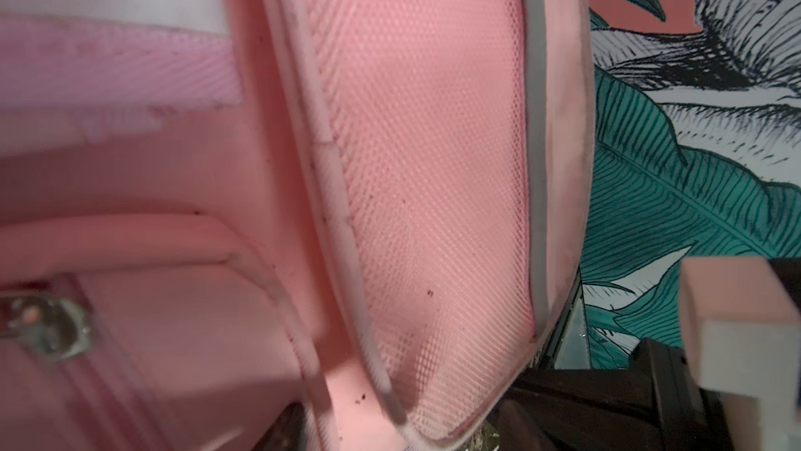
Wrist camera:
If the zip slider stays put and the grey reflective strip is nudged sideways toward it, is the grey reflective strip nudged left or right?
left

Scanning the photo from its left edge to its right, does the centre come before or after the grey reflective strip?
before

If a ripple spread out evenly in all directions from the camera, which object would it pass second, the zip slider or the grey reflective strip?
the grey reflective strip

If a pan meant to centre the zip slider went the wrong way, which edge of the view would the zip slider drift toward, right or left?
left

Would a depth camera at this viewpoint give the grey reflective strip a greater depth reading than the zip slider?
yes

